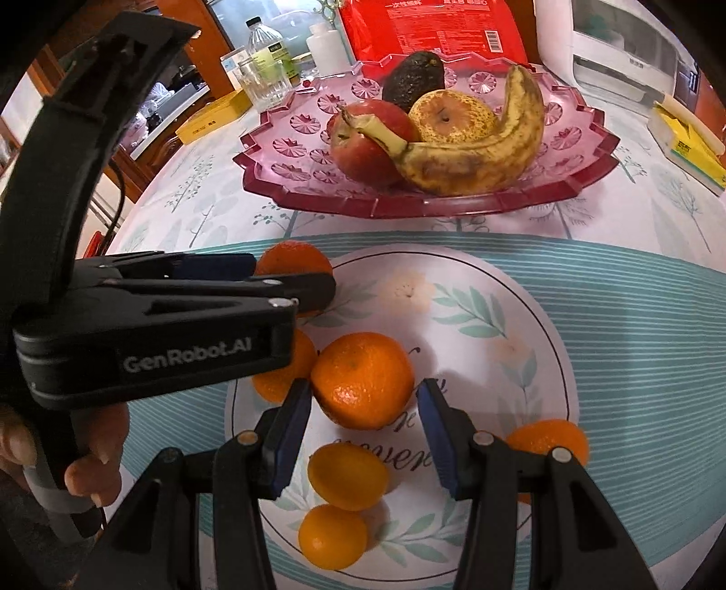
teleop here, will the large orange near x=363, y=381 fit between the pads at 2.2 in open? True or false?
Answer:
true
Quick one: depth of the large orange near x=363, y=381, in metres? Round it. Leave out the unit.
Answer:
0.11
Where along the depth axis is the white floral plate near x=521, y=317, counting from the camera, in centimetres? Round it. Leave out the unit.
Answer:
13
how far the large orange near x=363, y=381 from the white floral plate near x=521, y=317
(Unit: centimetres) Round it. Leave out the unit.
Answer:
9
